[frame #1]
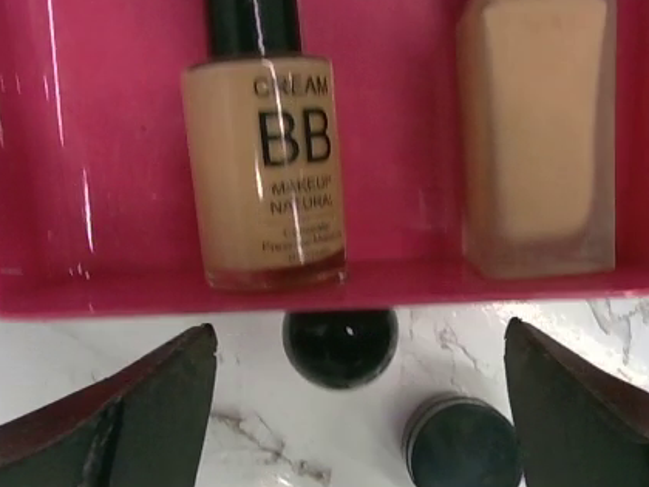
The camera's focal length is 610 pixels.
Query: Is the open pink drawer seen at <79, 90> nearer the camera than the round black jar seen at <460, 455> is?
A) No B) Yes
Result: B) Yes
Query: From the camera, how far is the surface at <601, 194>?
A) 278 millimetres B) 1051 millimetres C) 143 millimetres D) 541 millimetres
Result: C) 143 millimetres
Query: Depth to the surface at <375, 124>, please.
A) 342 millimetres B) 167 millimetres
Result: B) 167 millimetres
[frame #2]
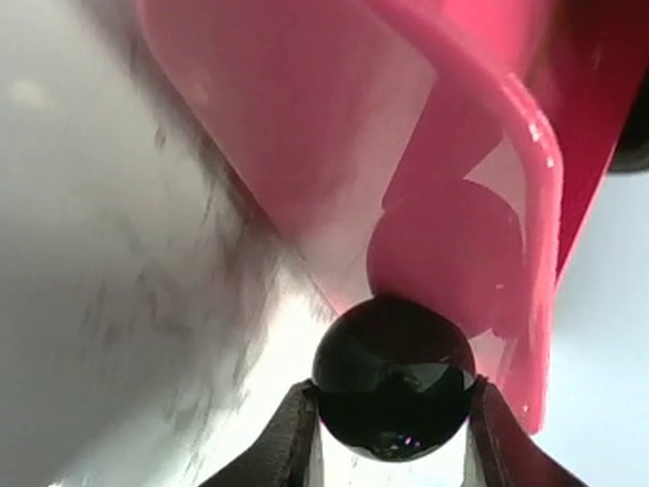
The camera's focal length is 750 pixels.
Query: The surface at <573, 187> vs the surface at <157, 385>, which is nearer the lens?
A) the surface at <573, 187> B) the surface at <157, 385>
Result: B) the surface at <157, 385>
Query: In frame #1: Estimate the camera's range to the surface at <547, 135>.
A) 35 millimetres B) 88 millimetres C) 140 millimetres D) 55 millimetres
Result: C) 140 millimetres
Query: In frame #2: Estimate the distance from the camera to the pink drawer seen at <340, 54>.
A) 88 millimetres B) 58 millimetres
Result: A) 88 millimetres
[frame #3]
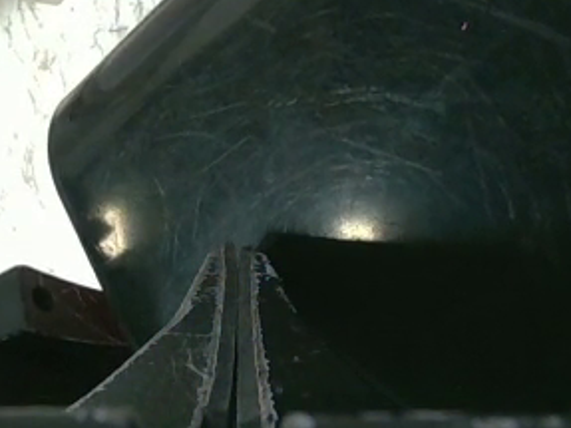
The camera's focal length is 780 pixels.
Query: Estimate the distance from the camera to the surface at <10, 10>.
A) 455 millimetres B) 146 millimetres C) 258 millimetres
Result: A) 455 millimetres
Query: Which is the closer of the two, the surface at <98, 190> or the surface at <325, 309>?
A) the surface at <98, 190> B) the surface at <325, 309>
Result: B) the surface at <325, 309>
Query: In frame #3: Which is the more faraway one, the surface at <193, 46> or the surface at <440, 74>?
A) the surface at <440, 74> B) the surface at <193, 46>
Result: B) the surface at <193, 46>
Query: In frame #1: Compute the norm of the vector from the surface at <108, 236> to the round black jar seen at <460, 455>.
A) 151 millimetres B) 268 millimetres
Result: A) 151 millimetres
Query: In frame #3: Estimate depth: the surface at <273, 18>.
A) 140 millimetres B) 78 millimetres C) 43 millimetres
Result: A) 140 millimetres
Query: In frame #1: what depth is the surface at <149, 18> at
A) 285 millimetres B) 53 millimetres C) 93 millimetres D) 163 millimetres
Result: D) 163 millimetres
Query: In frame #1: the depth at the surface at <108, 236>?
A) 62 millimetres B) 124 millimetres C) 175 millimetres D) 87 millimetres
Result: C) 175 millimetres
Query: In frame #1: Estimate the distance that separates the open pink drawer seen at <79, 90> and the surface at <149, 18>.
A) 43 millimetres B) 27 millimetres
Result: B) 27 millimetres
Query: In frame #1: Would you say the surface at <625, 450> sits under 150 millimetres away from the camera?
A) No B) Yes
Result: B) Yes
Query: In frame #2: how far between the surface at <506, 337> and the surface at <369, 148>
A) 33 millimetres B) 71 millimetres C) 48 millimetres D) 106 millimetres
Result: C) 48 millimetres
